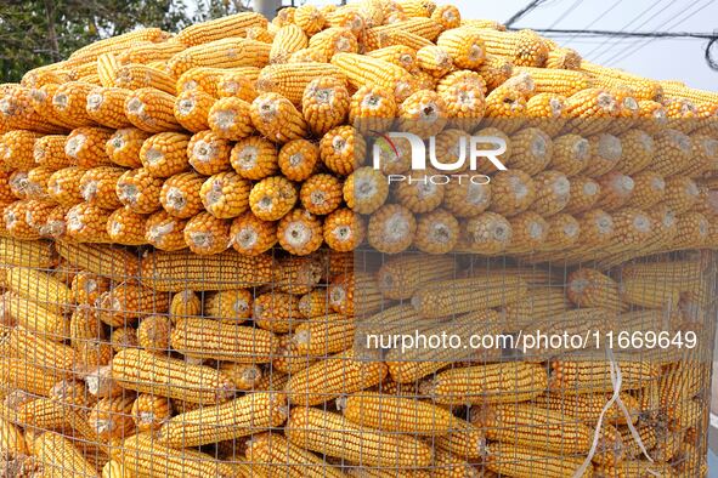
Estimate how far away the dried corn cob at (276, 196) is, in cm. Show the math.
Opposite edges: (248, 198), (298, 198)
True span ≈ 16.5 cm
Apparent span = 298 − 248 = 50 px
Focal length ≈ 690 px
Distance from the camera = focal length × true span / apparent span = 690 × 16.5 / 50 = 227.7 cm
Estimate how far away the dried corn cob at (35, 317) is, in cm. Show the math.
Opposite edges: (2, 302), (68, 333)
True span ≈ 31.2 cm
Apparent span = √((68 − 2)² + (333 − 302)²) = 73 px
Distance from the camera = focal length × true span / apparent span = 690 × 31.2 / 73 = 294.9 cm
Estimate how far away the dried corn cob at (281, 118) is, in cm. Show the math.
Opposite edges: (250, 118), (302, 118)
True span ≈ 17.4 cm
Apparent span = 302 − 250 = 52 px
Distance from the camera = focal length × true span / apparent span = 690 × 17.4 / 52 = 230.9 cm
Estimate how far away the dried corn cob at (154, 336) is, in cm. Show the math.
Opposite edges: (153, 314), (153, 352)
True span ≈ 14.8 cm
Apparent span = 352 − 314 = 38 px
Distance from the camera = focal length × true span / apparent span = 690 × 14.8 / 38 = 268.7 cm
